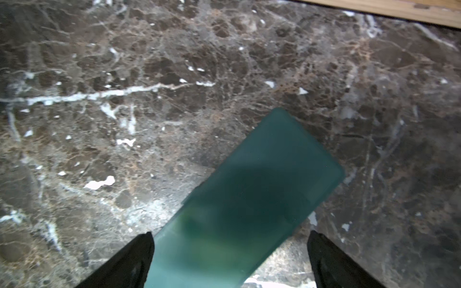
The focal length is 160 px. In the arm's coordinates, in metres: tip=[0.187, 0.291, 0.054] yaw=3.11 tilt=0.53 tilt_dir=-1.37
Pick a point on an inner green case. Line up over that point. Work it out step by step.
Inner green case: at (237, 216)
Where the gripper would land: (236, 212)
Error right in the picture ~ 0.001 m
Error up in the picture ~ -0.003 m
Picture right, in the arm's axes = (cos(yaw), sin(yaw)) = (cos(3.11), sin(3.11)) = (-1.000, 0.032)
Picture up, in the arm's axes = (-sin(yaw), cos(yaw)) = (-0.032, -1.000)
Move = error right * picture right + error up * picture up = 0.001 * (-1.000, 0.032) + (-0.003) * (-0.032, -1.000) = (-0.001, 0.003) m
New position = tip + move = (0.187, 0.291) + (-0.001, 0.003) = (0.186, 0.294) m
Length of the move = sqrt((-0.001)**2 + 0.003**2) = 0.003 m
Lined up to begin with (within 0.02 m)? 0.003 < 0.02, so yes
